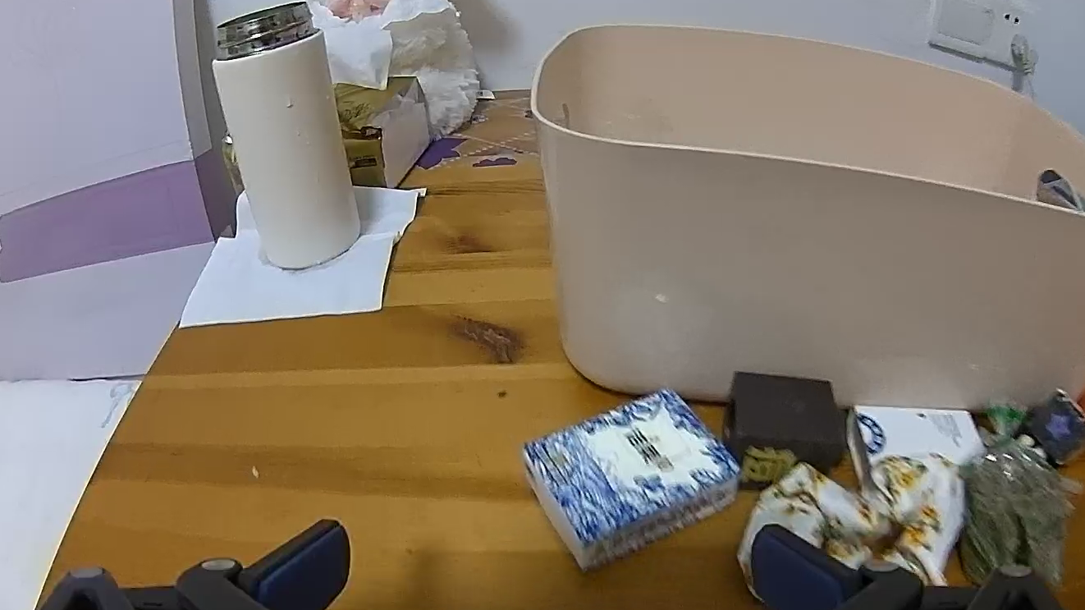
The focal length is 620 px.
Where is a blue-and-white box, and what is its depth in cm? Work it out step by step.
Pixel: (629, 474)
Edges: (545, 513), (713, 436)
Span in the image = √((713 - 545)² + (513 - 436)²) = 185 px
Real span ≈ 6.6 cm
Depth = focal length · real span / span in the image = 620 · 6.6 / 185 = 22.1 cm
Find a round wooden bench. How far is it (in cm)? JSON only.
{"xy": [354, 438], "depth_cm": 25.2}
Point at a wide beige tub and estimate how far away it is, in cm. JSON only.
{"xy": [822, 240], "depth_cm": 18.8}
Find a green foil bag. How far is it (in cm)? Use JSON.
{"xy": [1015, 515], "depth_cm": 17.5}
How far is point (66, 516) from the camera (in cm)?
49.6
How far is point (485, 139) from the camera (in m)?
0.48
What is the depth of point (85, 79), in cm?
42.9
